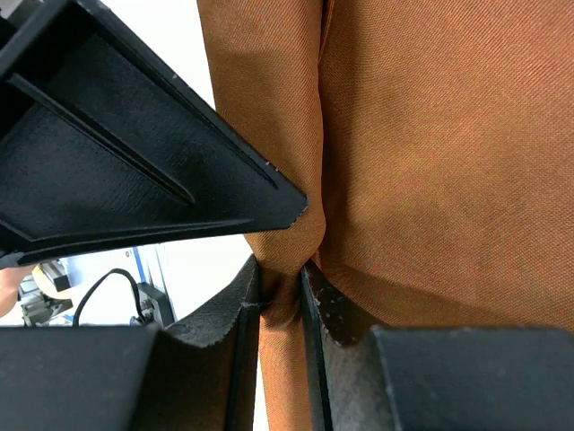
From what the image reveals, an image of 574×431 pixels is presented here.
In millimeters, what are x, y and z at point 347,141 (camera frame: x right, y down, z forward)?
(23, -27, 127)

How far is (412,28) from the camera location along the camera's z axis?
4.05 inches

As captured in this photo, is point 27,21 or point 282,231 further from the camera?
point 282,231

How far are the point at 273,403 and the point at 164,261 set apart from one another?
17.4 centimetres

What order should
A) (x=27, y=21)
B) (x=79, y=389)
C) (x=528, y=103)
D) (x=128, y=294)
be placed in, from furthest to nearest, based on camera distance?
(x=128, y=294) → (x=528, y=103) → (x=27, y=21) → (x=79, y=389)

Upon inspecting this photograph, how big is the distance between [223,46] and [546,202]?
107 millimetres

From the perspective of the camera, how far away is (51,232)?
0.294 feet

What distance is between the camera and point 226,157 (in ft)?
0.328

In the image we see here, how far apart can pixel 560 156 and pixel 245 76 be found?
0.306ft

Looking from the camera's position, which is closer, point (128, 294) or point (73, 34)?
point (73, 34)

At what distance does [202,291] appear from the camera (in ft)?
0.817

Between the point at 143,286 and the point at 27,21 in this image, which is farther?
the point at 143,286

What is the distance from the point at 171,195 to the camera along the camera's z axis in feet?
0.320

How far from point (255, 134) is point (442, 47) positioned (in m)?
0.063

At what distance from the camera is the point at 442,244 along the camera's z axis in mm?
112

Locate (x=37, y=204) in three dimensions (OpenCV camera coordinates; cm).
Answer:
(-6.3, -0.3, 8.8)

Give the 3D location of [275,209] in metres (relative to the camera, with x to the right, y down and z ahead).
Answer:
(-0.003, -0.002, 0.107)

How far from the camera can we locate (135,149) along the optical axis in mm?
92

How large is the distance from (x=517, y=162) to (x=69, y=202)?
0.119 metres

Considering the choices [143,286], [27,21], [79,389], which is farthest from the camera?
[143,286]

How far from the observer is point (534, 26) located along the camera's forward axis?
0.086 metres

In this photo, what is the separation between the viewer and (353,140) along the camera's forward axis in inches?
4.94

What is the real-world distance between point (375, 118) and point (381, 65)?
0.055 feet
